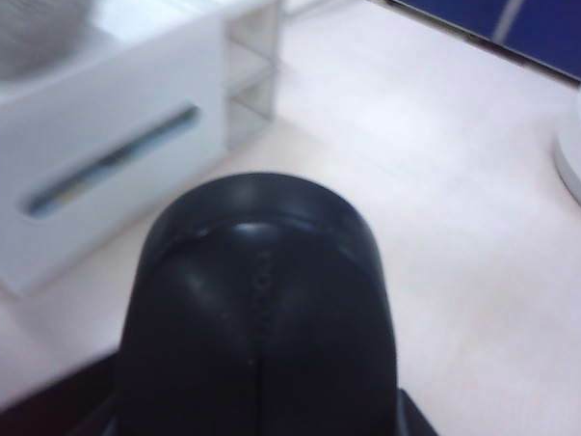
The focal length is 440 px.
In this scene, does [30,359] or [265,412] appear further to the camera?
[30,359]

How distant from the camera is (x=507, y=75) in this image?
0.441 meters

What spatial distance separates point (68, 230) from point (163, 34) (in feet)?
0.403

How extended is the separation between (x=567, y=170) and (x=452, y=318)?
0.580 feet

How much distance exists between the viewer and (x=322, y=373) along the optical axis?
0.267 ft

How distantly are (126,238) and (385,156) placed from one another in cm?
20.2

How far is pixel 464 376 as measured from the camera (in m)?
0.238

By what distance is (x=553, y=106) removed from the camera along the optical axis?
1.358 ft

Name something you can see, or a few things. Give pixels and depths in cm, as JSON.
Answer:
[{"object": "mouse", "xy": [259, 317], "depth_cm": 7.9}]

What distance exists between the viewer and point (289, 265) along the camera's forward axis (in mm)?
81

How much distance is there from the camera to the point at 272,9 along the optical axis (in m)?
0.298

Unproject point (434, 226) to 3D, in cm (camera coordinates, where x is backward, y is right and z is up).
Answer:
(-30.6, 10.1, -0.6)

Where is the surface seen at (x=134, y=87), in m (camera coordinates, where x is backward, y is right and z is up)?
(-0.237, -0.083, 0.070)

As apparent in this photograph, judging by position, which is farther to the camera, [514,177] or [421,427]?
[514,177]

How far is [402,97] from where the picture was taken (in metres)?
0.402

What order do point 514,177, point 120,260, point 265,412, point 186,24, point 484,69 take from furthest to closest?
1. point 484,69
2. point 514,177
3. point 120,260
4. point 186,24
5. point 265,412

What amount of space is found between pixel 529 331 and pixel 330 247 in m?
0.231

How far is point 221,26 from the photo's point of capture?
0.265m
